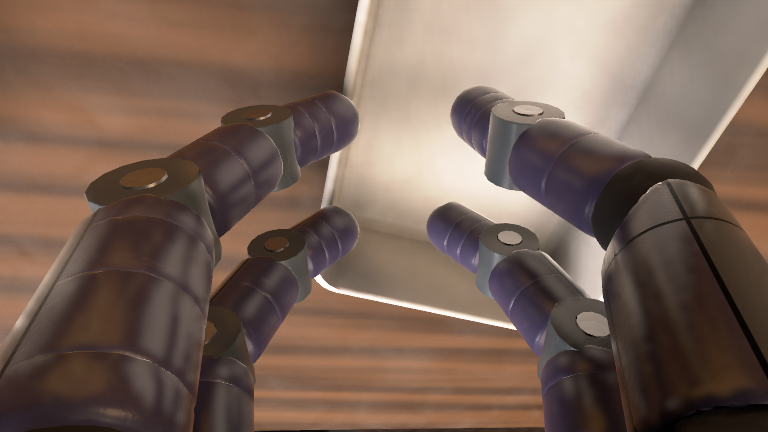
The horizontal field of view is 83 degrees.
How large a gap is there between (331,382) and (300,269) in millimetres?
215

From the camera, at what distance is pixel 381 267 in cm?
21.3

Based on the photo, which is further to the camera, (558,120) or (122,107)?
(122,107)

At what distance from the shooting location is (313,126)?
12.6 cm

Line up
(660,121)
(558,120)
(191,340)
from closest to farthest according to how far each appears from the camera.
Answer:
1. (191,340)
2. (558,120)
3. (660,121)

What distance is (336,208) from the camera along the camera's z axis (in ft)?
0.54

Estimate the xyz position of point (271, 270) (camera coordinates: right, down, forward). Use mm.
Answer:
(-34, 17, 133)

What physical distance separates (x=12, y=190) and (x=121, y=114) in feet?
0.25

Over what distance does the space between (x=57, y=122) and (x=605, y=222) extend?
235mm

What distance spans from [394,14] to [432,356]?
0.23 m

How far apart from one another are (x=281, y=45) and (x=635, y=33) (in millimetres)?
152

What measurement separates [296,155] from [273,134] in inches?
0.46

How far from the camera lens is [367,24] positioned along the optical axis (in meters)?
0.14

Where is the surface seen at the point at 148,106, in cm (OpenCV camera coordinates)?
(-11.0, -5.1, 20.4)

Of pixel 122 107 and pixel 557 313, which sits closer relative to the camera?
pixel 557 313

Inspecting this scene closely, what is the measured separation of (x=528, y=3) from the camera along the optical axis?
180 mm

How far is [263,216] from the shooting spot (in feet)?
0.80

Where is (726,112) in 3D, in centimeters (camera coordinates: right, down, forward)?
(11.4, -3.5, 14.5)

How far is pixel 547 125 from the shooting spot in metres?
0.11

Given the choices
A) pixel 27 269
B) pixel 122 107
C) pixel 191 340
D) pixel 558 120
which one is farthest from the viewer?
pixel 27 269

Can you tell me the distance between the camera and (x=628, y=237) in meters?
0.07

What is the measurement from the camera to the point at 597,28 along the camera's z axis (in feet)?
0.60

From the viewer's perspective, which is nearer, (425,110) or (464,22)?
(464,22)
